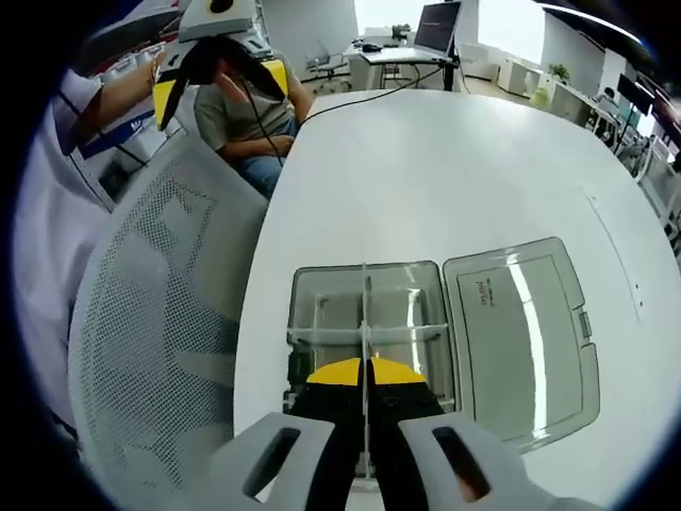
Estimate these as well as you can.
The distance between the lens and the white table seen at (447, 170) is 29.6 centimetres.
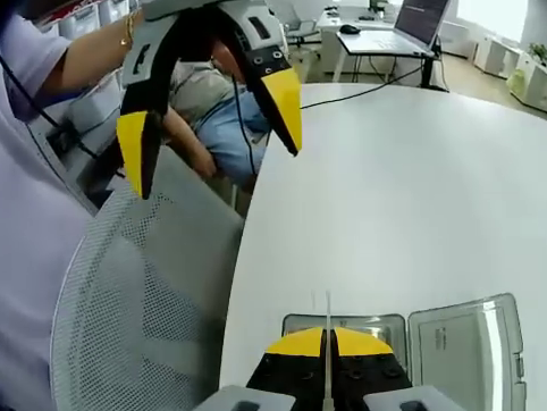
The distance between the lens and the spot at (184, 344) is 24.2 centimetres.
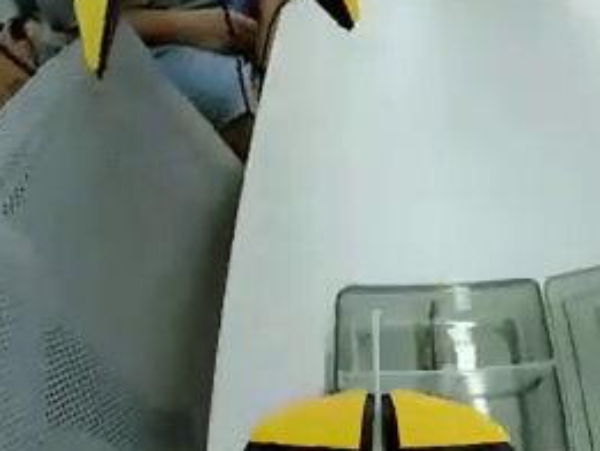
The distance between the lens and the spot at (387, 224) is 34.7 centimetres.
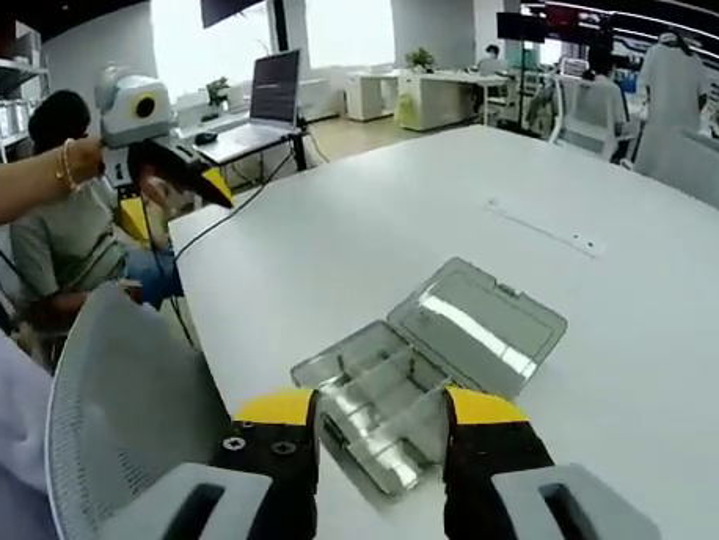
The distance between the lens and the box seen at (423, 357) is 31.7 centimetres.
